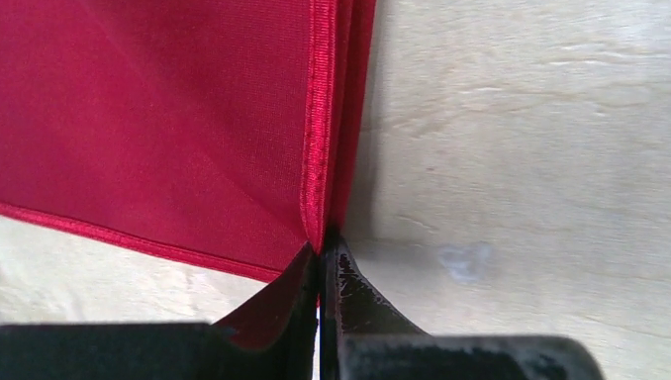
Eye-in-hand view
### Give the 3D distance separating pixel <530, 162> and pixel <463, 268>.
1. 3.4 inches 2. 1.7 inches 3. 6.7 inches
2. 1.7 inches

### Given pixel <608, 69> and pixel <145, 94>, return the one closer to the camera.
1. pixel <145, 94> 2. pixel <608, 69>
2. pixel <608, 69>

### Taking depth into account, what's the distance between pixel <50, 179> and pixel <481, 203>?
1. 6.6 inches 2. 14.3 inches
1. 6.6 inches

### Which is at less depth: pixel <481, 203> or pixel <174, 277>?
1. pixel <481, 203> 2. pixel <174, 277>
1. pixel <481, 203>

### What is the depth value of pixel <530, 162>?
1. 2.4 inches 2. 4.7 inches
2. 4.7 inches

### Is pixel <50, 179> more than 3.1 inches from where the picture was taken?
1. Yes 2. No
1. Yes

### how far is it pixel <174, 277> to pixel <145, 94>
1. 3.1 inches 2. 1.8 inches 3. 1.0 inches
1. 3.1 inches

